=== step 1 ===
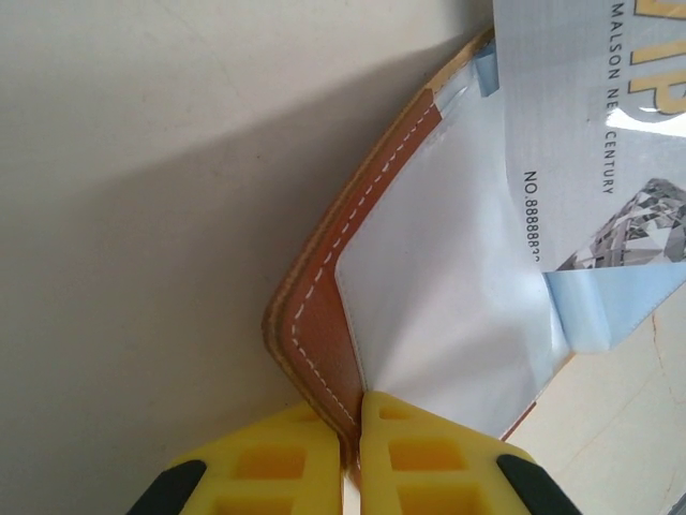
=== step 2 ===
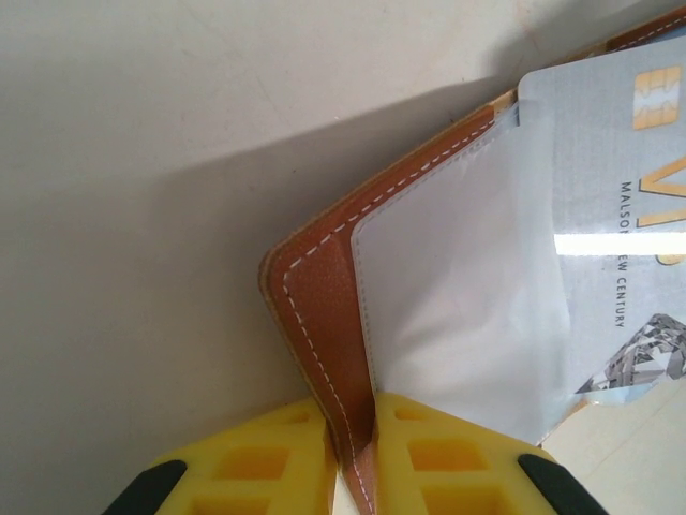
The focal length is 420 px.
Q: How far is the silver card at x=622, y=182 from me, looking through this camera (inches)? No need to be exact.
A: Somewhere near 4 inches.
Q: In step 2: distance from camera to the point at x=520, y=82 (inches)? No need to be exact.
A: Estimated at 3 inches.
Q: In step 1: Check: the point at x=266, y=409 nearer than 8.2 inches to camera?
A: yes
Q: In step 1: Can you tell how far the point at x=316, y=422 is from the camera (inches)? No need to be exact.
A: 3 inches.
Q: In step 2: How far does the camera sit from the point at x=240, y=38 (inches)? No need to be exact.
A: Depth: 3 inches.
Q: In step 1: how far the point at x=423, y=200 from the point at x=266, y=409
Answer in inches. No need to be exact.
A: About 2 inches.
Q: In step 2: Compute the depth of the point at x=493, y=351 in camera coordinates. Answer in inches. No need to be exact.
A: It's roughly 4 inches from the lens.
